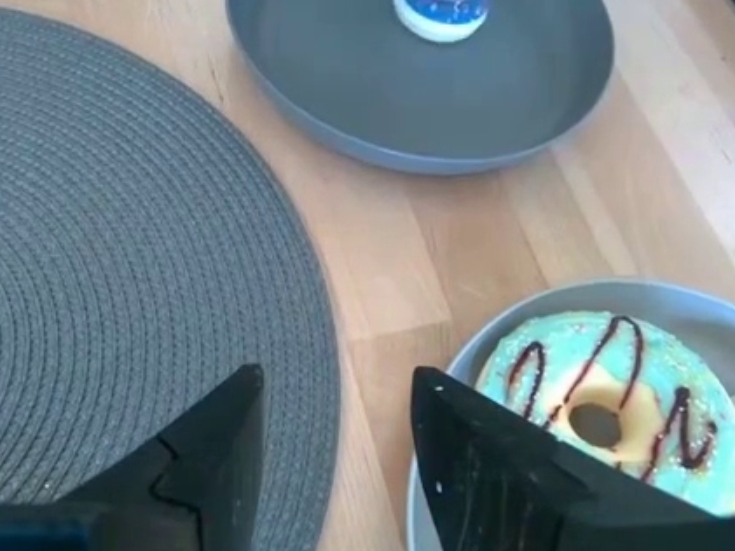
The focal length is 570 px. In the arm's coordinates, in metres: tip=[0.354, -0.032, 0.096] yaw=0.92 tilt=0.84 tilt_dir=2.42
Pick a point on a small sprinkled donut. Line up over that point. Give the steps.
Small sprinkled donut: pixel (578, 360)
Where the gripper would land: (298, 494)
Offset right in the picture ~ 0.093 m
Offset up in the picture ~ 0.039 m
Picture right, in the arm's axes = (cos(yaw), sin(yaw)) = (cos(0.92), sin(0.92)) = (0.606, 0.796)
Picture up, in the arm's axes = (-sin(yaw), cos(yaw)) = (-0.796, 0.606)
Move = offset right * picture right + offset up * picture up = 0.093 * (0.606, 0.796) + 0.039 * (-0.796, 0.606) = (0.025, 0.098) m
Target = tip + move = (0.354, -0.032) + (0.025, 0.098) = (0.379, 0.066) m
Length of the move = sqrt(0.025**2 + 0.098**2) = 0.101 m
Lined up before the move (within 0.02 m)? 0.101 >= 0.02, so no
